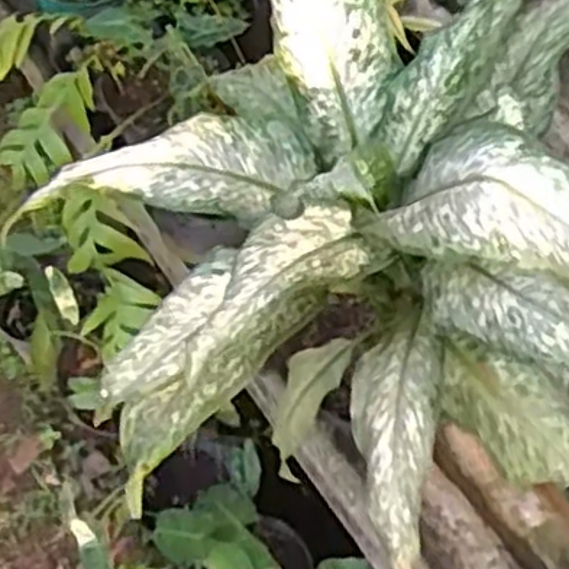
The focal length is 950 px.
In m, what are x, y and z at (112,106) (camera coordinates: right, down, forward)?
(-0.247, -0.256, 1.359)

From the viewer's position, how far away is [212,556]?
4.314 ft

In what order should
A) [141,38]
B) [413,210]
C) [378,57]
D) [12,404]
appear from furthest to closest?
[12,404]
[141,38]
[378,57]
[413,210]

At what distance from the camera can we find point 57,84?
139.0cm

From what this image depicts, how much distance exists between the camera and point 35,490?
160.7 centimetres

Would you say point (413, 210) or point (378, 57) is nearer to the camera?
point (413, 210)

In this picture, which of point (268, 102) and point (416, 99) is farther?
point (268, 102)

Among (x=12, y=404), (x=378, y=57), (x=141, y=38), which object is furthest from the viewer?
(x=12, y=404)

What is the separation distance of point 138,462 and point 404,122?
32.8 cm

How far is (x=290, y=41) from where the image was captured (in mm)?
760

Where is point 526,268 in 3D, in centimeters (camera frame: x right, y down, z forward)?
(15.6, -1.1, 61.3)

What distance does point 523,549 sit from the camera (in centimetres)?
108.4

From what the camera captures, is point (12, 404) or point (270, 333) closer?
point (270, 333)

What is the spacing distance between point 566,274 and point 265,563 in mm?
809

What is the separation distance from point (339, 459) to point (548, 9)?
0.593 meters

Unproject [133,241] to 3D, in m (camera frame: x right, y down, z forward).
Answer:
(-0.180, -0.053, 1.150)

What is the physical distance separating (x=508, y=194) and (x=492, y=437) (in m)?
0.208

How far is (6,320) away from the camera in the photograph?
62.86 inches

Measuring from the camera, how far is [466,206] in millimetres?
631

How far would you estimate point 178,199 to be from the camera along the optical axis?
0.740 m

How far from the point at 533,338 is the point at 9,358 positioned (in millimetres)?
1300

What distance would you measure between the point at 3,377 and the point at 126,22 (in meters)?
0.753

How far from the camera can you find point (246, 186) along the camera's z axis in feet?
2.529
